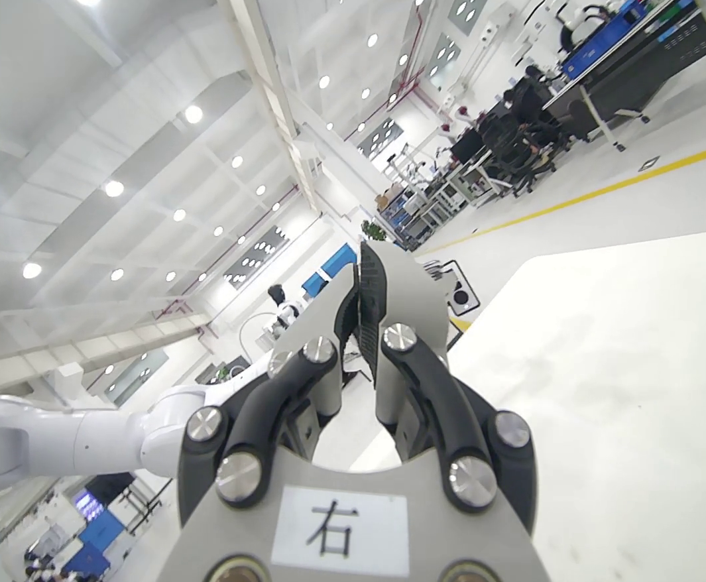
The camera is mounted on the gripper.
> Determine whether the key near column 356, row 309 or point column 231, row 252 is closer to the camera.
key near column 356, row 309
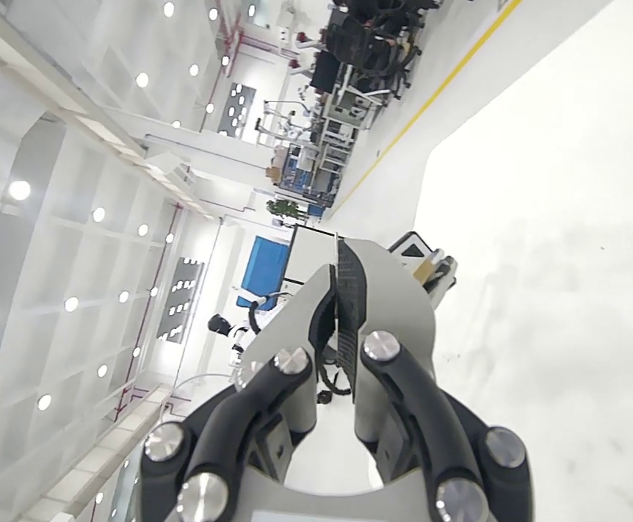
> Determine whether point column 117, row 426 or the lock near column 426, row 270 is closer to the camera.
lock near column 426, row 270
